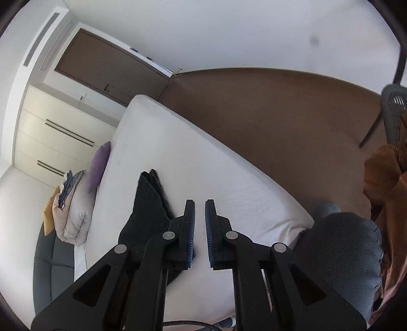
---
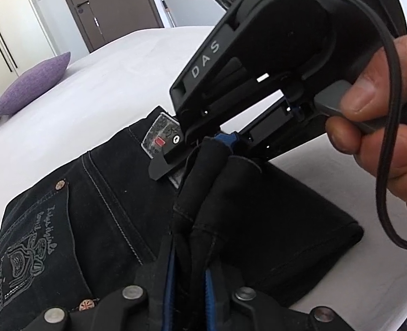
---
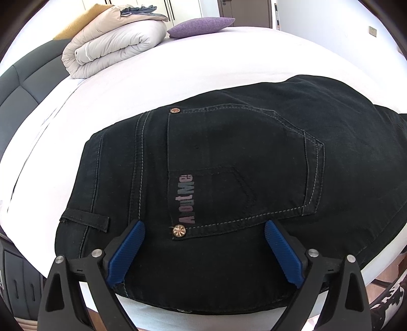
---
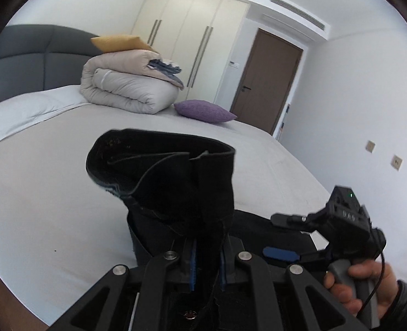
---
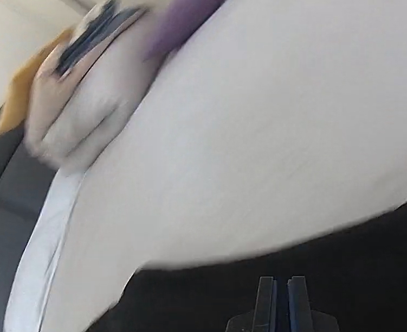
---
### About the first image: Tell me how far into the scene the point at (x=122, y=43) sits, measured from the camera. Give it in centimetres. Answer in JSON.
{"value_cm": 211.8}

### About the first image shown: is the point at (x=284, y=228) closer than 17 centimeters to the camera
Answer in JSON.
{"value": true}

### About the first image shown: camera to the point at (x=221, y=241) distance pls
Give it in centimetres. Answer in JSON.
{"value_cm": 7.8}

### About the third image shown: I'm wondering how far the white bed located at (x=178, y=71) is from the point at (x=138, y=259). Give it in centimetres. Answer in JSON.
{"value_cm": 37.0}

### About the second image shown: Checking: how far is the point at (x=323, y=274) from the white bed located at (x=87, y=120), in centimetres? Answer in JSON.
{"value_cm": 46.4}

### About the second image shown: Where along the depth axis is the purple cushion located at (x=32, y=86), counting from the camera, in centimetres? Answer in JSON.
{"value_cm": 92.4}

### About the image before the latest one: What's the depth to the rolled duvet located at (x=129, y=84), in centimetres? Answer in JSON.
{"value_cm": 90.9}

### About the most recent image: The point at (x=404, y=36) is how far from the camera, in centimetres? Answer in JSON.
{"value_cm": 27.2}

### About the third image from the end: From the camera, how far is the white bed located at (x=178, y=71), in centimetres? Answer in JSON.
{"value_cm": 30.6}

